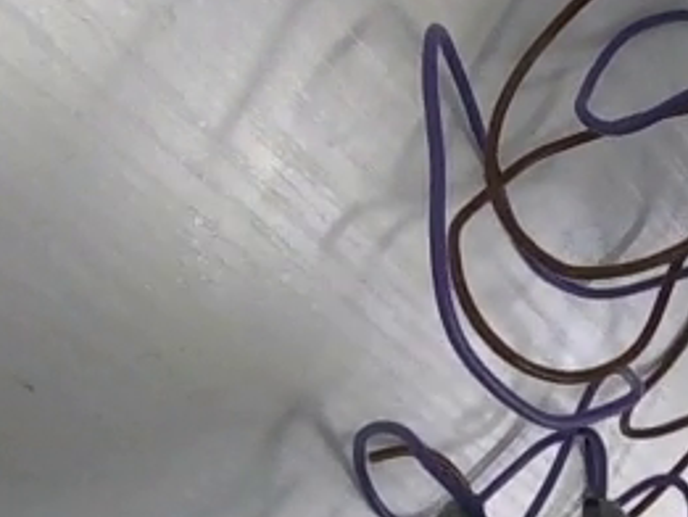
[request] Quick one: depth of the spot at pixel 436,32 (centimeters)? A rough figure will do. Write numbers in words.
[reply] fifteen centimetres
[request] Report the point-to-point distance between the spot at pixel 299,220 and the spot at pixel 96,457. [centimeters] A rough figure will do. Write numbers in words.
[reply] four centimetres
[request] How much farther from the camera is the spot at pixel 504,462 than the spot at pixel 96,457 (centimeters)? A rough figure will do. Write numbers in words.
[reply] three centimetres
